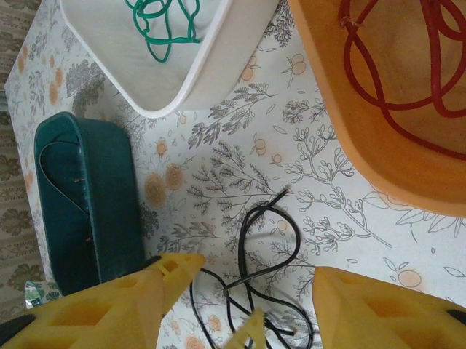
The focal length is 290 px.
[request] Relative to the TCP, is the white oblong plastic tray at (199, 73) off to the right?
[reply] no
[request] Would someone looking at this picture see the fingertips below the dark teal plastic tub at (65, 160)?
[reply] yes
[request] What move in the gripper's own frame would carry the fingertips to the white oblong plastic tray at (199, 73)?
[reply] 0.024m left, 0.053m up, 0.131m forward
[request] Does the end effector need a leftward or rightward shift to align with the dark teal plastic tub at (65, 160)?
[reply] left
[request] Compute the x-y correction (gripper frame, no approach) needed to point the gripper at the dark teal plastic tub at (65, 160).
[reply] 0.255m left, 0.090m down
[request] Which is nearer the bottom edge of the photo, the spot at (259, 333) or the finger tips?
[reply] the spot at (259, 333)
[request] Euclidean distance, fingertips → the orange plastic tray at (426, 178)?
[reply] roughly 0.109m
